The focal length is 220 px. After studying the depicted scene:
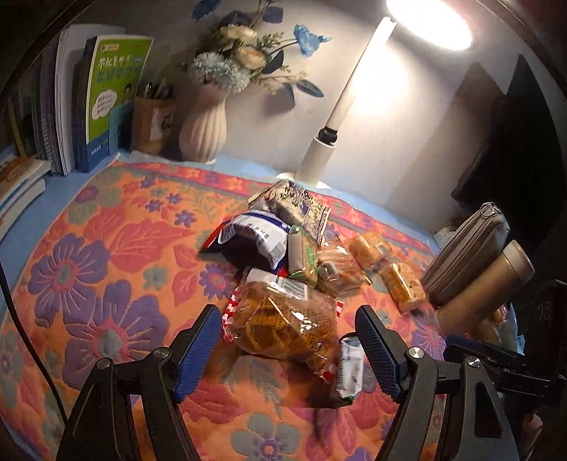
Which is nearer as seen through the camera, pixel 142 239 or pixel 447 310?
pixel 142 239

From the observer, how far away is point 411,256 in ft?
1.364

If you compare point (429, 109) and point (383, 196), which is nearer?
point (429, 109)

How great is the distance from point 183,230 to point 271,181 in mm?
196

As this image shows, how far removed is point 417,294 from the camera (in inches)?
11.11

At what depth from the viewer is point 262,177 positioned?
1.273ft

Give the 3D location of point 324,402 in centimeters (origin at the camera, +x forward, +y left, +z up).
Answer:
(16.8, -3.7, -14.4)

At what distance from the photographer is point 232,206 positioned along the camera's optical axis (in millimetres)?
319

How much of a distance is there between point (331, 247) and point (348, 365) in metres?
0.169

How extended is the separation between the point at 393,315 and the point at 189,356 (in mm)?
292

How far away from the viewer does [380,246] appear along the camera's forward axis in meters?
0.327

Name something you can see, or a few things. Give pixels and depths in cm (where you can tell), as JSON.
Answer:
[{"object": "flowered orange cloth", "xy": [106, 255], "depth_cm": 17.9}, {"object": "lamp", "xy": [345, 103], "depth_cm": 32.2}, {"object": "small white-and-green packet", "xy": [349, 367], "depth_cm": 14.9}, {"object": "grey pouch", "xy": [467, 255], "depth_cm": 25.7}, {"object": "tan tumbler", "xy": [486, 294]}]

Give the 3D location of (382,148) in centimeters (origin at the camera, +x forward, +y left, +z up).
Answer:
(45.2, -24.0, 24.8)

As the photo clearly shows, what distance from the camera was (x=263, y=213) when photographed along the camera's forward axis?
0.845 ft

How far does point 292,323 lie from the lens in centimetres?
17.1

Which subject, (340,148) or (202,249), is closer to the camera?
(202,249)

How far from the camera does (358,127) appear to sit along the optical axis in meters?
0.420

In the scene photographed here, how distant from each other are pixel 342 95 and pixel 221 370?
44.5 centimetres
